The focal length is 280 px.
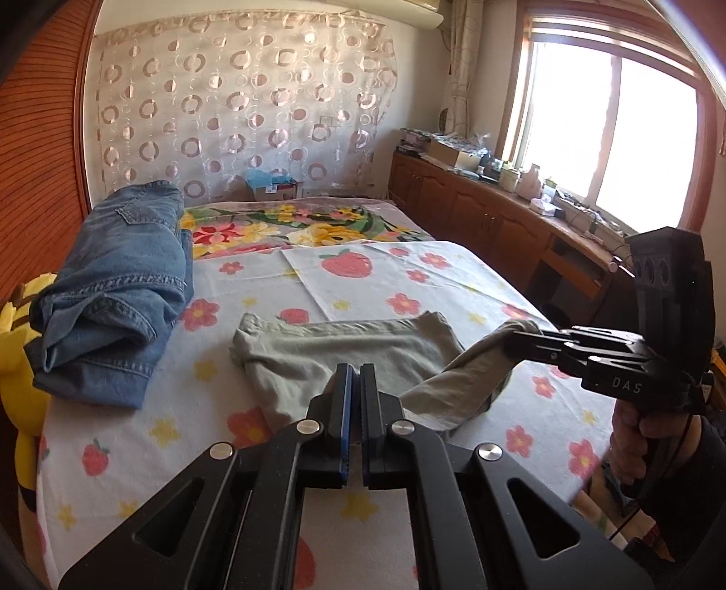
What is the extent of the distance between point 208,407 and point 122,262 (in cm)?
15.1

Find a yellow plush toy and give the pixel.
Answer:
(18,363)

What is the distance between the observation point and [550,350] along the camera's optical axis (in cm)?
14.7

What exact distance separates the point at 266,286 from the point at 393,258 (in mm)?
206

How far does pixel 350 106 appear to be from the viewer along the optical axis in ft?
5.550

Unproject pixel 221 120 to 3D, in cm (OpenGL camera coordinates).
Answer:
(-90.4, 124.9, -143.1)

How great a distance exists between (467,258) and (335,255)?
0.250m

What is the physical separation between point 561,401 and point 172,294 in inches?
16.76

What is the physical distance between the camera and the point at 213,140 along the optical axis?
149.2 centimetres

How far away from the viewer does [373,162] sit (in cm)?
206.4

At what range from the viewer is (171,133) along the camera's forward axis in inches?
51.81

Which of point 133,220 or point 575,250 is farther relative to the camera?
point 575,250

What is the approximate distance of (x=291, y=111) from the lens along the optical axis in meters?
1.594

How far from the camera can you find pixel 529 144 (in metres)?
1.452

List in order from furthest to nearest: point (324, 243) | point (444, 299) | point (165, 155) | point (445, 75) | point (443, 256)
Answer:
point (445, 75)
point (165, 155)
point (324, 243)
point (443, 256)
point (444, 299)

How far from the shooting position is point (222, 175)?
167.6cm

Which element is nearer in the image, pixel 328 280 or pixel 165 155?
pixel 328 280

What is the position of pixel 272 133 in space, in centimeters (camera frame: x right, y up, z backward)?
(-59.0, 121.7, -164.9)
